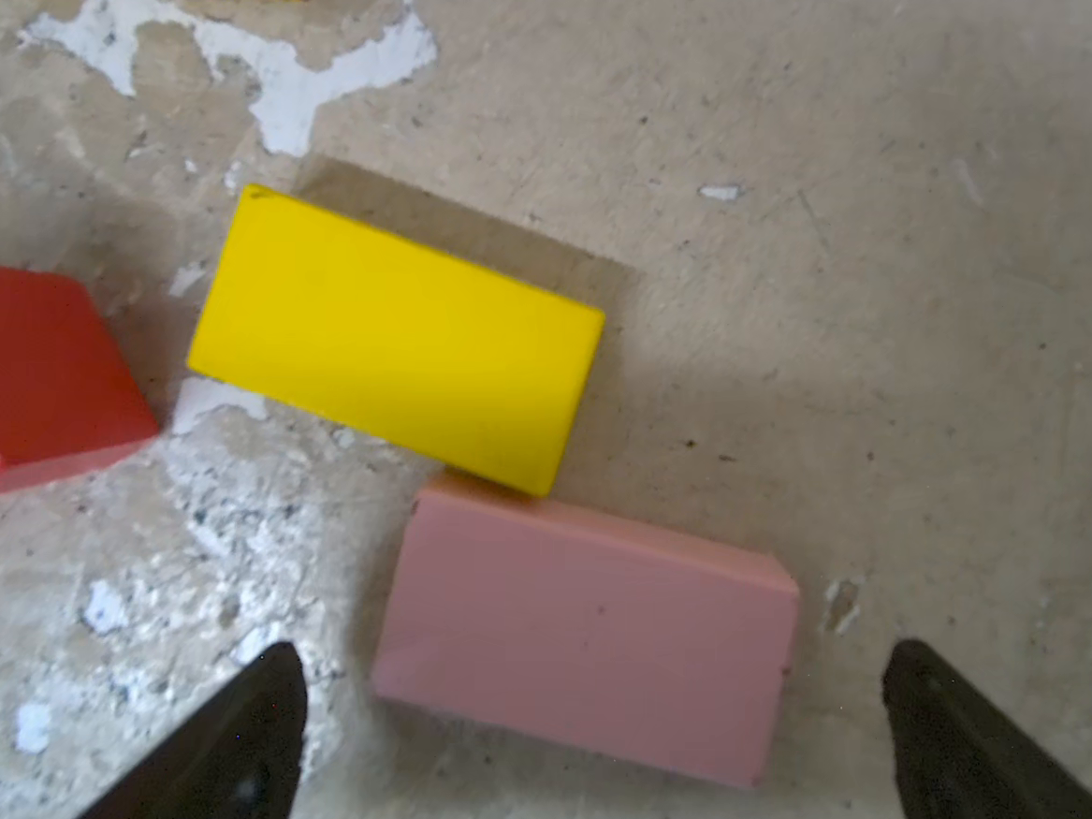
Starting at the yellow brick seen at <380, 333> in the picture, which horizontal direction leads away from the smooth pale pink block seen at <573, 625>, left or right? -> left
Sweeping the yellow brick seen at <380, 333> farther from the smooth pale pink block seen at <573, 625>: fingers go on which side of the yellow brick seen at <380, 333>, right or left, in the camera view? -> right
If you slide a sheet of paper down over the printed photo from its top edge, which of the smooth pale pink block seen at <573, 625> or the yellow brick seen at <380, 333> gets hidden first? -> the yellow brick
